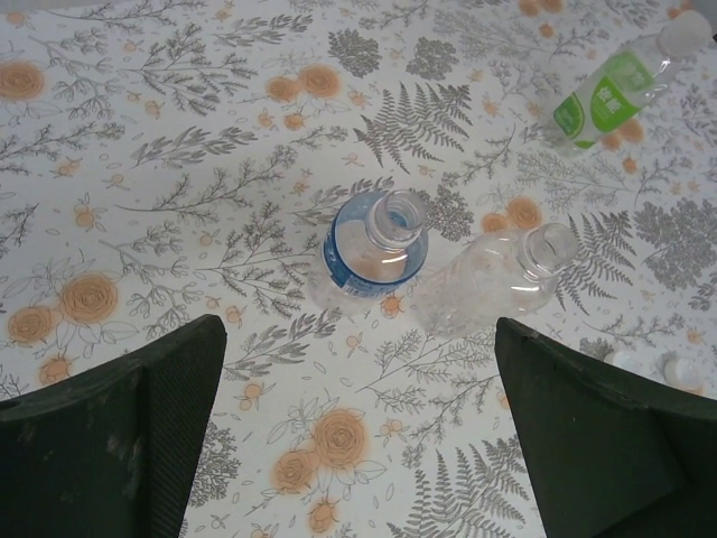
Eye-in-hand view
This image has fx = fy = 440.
the blue-label bottle at (x=375, y=252) lateral position vs fingertips (centimeters; count right as positive):
1.0
the blue-label bottle at (x=375, y=252) forward offset from the jaw tips along the gripper's pointing direction (centimeters):
9.5
